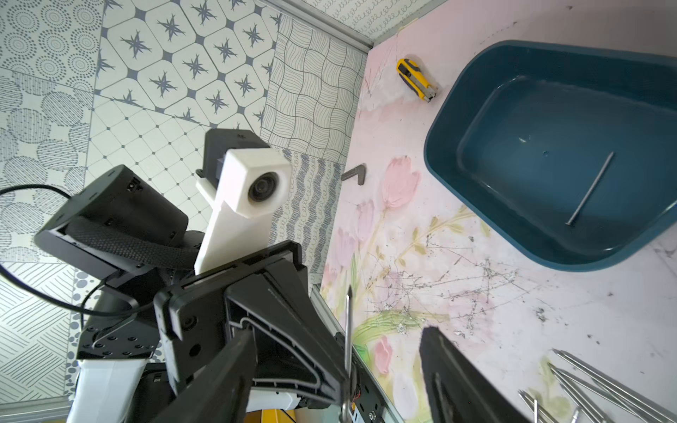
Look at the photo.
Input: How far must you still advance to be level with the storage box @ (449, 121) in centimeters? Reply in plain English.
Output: Looking down the gripper's axis, the fingertips are behind the storage box by 30.2cm.
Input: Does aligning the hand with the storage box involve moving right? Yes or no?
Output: yes
